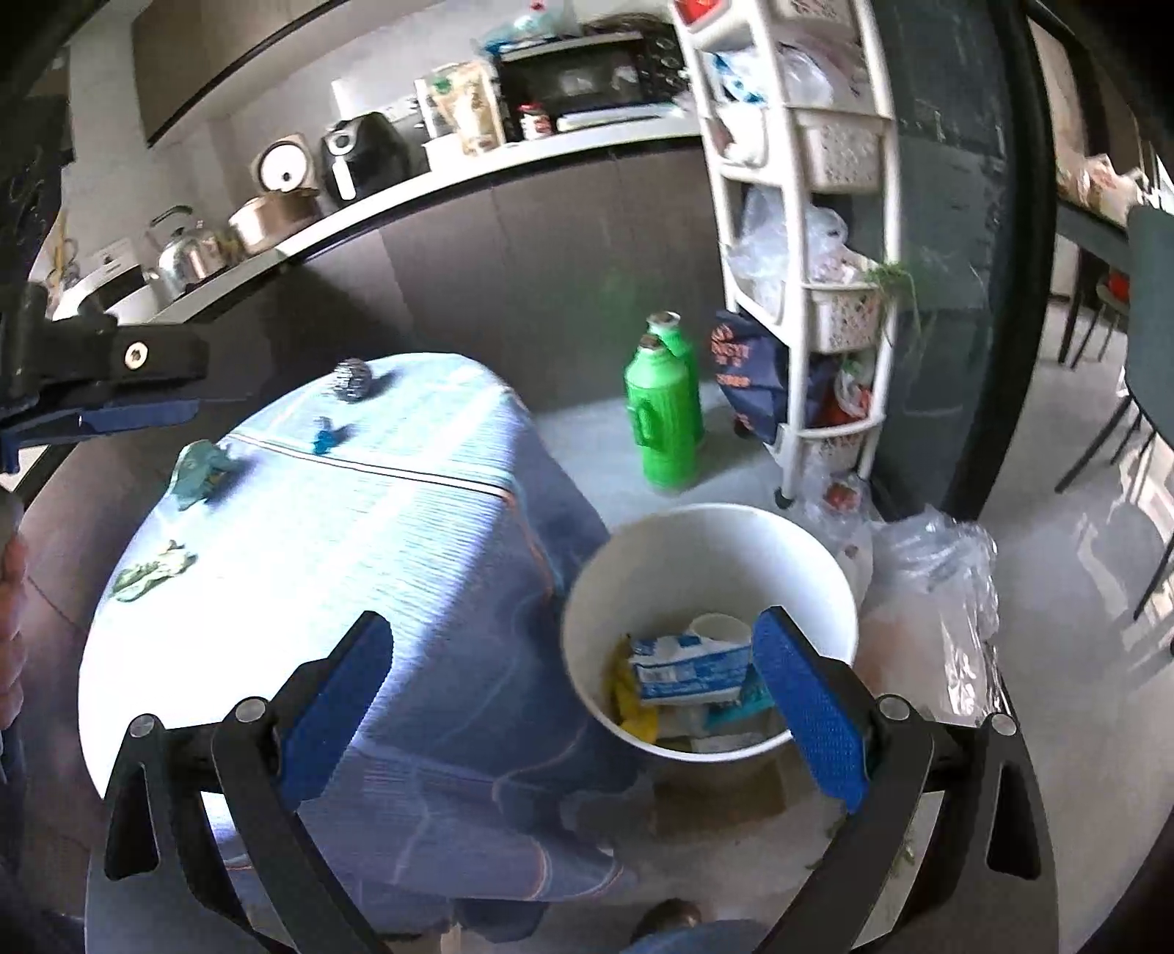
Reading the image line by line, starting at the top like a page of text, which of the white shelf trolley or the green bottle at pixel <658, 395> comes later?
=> The green bottle
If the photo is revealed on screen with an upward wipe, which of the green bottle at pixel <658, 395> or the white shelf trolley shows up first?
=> The green bottle
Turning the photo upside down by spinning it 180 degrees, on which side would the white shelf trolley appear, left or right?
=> Left
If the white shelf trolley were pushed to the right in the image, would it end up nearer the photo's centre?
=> No
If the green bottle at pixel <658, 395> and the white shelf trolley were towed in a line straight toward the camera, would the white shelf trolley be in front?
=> Yes
